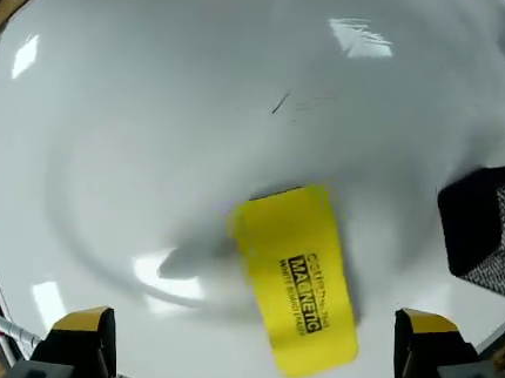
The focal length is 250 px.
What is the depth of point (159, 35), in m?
0.140
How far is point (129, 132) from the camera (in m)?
0.143
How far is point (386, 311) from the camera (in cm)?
14.5
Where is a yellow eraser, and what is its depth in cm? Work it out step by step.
Position in the image: (284, 230)
Endpoints: (255, 294), (344, 270)
Apparent size = sqrt((344 - 255)^2 + (294 - 270)^2) = 92 px
Physical size: about 4.6 cm
Distance from the camera = focal length * physical size / apparent size = 250 * 4.6 / 92 = 12.5 cm
